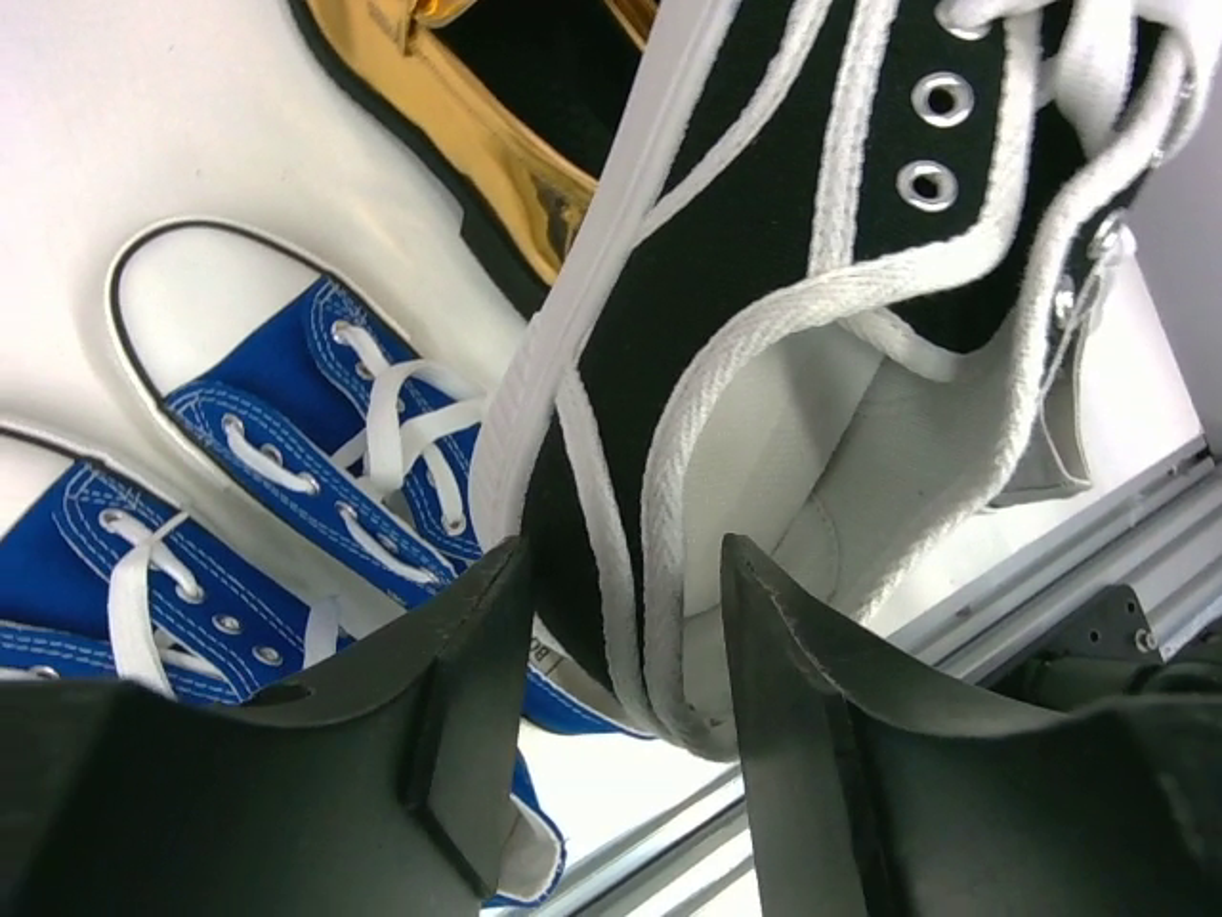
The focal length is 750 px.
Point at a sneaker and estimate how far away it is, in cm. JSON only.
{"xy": [948, 163], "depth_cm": 11.2}
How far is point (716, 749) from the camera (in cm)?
13.5
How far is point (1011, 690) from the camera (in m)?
0.412
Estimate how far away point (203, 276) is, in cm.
25.4
